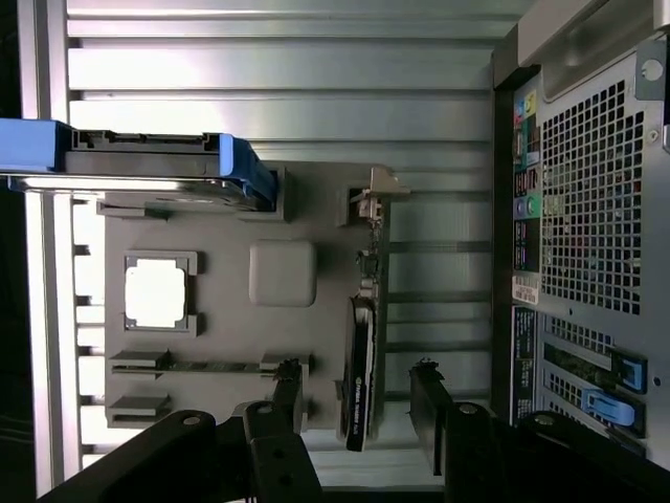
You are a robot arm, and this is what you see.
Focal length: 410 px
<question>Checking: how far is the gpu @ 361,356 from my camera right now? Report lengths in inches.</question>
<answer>I'd estimate 9.7 inches.</answer>
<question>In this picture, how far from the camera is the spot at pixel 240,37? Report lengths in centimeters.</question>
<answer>Roughly 31.6 centimeters from the viewpoint.</answer>
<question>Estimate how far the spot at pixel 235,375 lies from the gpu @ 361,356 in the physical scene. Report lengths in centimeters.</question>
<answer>roughly 10.4 centimeters</answer>
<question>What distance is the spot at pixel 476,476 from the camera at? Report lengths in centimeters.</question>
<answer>The depth is 7.7 centimeters.</answer>
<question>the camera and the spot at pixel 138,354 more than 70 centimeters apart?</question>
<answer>nope</answer>
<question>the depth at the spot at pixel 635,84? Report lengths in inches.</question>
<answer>I'd estimate 6.7 inches.</answer>
